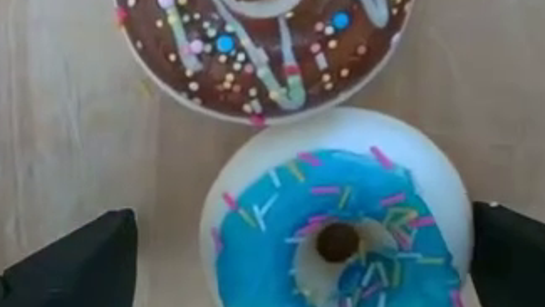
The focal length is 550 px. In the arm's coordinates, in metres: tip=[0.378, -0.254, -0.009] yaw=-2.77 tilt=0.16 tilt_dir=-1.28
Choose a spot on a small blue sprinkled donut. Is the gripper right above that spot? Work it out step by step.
Small blue sprinkled donut: pixel (337, 257)
Where the gripper would land: (299, 218)
Offset right in the picture ≈ 0.006 m
Offset up in the picture ≈ -0.004 m
Picture right, in the arm's axes = (cos(yaw), sin(yaw)) = (cos(-2.77), sin(-2.77)) = (-0.932, -0.363)
Picture up, in the arm's axes = (-sin(yaw), cos(yaw)) = (0.363, -0.932)
Move = offset right * picture right + offset up * picture up = 0.006 * (-0.932, -0.363) + (-0.004) * (0.363, -0.932) = (-0.007, 0.002) m
Goal = tip + move = (0.378, -0.254) + (-0.007, 0.002) = (0.371, -0.252) m
Length of the move = sqrt((-0.007)^2 + 0.002^2) = 0.007 m
Lined up (within 0.02 m)? 0.007 < 0.02, so yes
